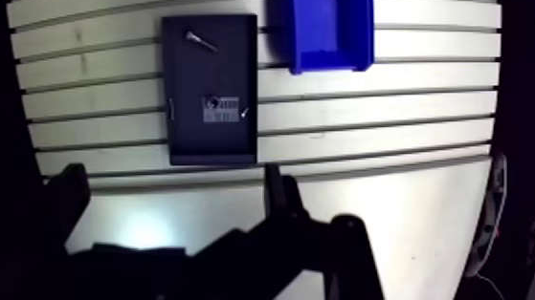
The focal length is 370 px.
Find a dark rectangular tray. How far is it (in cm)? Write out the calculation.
Location: (211, 76)
Edge pixels: (209, 15), (209, 163)
Size in pixels = 163 - 15 = 148 px
Actual size ≈ 20.7 cm
Depth = focal length × actual size / size in pixels = 370 × 20.7 / 148 = 51.8 cm
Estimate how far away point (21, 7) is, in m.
0.469
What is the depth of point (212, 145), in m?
0.536
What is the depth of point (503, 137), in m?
1.508
